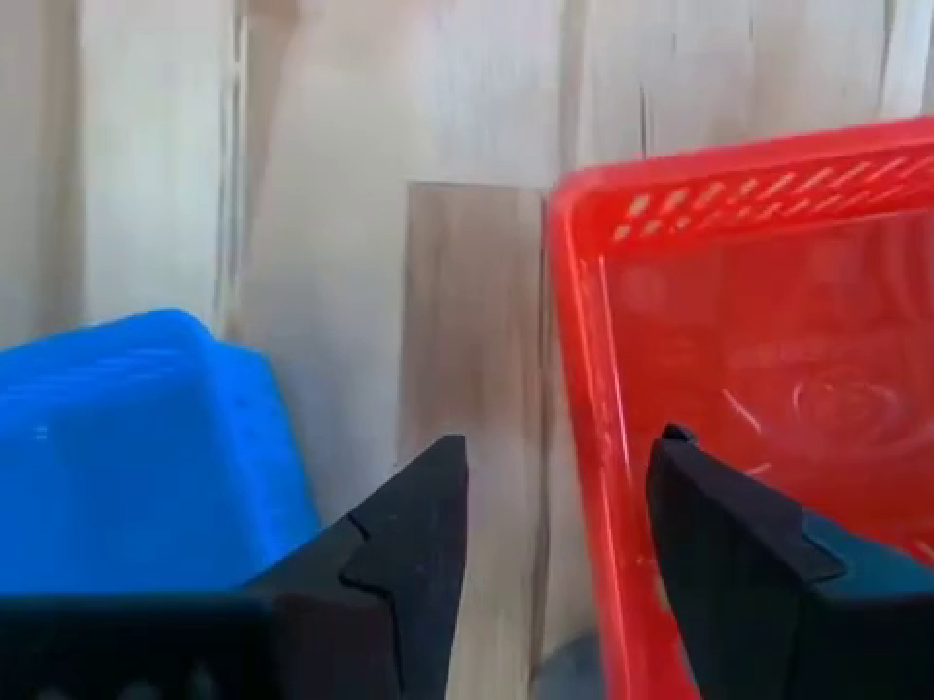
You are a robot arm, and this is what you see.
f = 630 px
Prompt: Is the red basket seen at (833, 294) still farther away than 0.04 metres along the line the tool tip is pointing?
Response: Yes

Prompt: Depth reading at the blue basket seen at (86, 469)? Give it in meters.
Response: Approx. 0.18 metres

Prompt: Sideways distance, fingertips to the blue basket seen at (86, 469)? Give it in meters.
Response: 0.13 metres to the left

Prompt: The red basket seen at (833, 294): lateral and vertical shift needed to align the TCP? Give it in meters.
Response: 0.08 metres to the right, 0.01 metres up

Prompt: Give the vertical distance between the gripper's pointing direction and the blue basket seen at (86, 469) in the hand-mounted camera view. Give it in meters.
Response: 0.04 metres down

